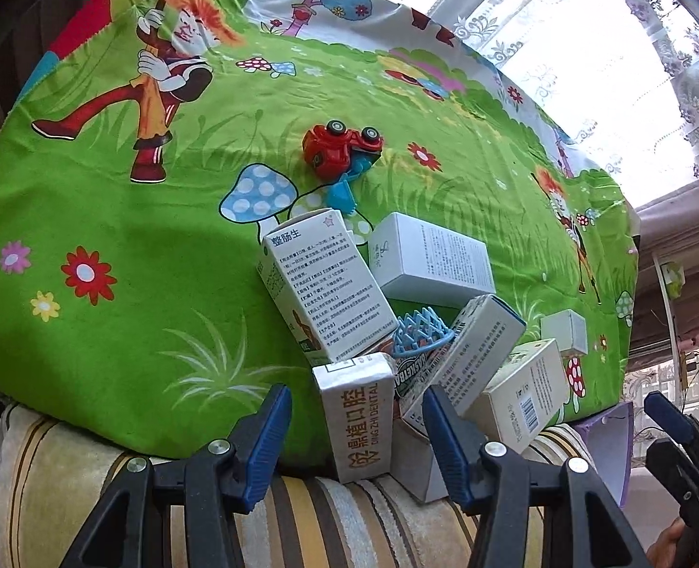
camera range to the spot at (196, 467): 62 mm
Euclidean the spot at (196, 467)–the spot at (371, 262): 151 mm
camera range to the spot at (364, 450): 127 mm
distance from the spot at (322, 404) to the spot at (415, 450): 60 mm
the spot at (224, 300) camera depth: 151 mm
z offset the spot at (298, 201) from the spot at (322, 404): 81 mm
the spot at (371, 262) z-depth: 187 mm
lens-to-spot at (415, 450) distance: 131 mm
